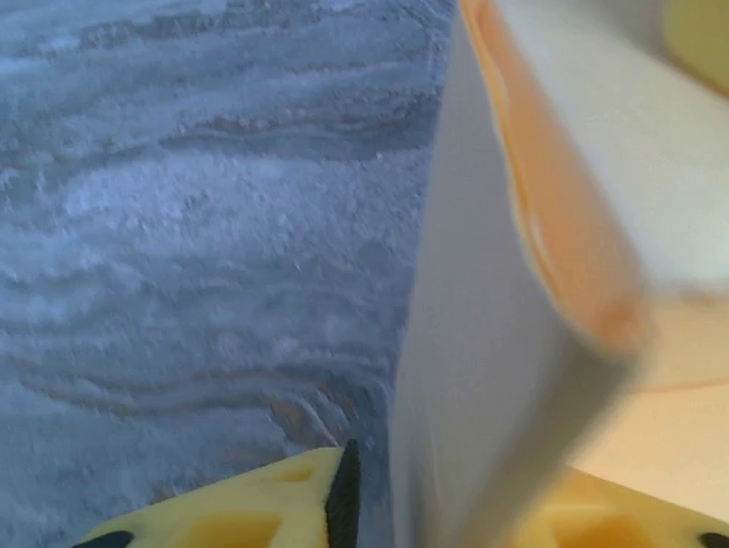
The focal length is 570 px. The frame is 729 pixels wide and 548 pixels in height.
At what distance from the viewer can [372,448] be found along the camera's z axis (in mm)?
130

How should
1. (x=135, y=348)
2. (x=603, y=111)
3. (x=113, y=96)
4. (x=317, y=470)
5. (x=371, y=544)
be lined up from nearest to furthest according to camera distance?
(x=603, y=111), (x=317, y=470), (x=371, y=544), (x=135, y=348), (x=113, y=96)

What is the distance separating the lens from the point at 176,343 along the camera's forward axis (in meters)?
0.15

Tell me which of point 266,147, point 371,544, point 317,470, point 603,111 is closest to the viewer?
point 603,111

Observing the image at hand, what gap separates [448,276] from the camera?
3.19 inches

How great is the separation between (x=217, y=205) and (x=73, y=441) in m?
0.08

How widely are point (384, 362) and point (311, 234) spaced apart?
52mm

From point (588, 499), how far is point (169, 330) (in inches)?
4.55

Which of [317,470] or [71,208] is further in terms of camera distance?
[71,208]

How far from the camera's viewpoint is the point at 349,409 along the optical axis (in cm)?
13.7

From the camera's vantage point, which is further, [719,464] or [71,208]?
[71,208]

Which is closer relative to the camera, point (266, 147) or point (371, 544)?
point (371, 544)

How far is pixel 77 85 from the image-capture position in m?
0.24

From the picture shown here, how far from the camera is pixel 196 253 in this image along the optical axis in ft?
0.56

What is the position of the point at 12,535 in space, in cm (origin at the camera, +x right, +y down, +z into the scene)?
(-6.9, 5.2, 11.8)

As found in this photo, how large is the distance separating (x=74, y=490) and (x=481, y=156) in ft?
0.36

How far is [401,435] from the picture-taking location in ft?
0.37

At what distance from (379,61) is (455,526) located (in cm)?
22.5

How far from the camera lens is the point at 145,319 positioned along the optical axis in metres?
0.15

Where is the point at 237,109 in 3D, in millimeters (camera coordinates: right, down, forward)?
(-50, -64, 226)

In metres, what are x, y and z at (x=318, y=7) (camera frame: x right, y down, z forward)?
(-0.024, -0.138, 0.295)

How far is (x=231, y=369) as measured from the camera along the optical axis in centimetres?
14.5

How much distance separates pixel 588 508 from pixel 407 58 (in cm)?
23.1
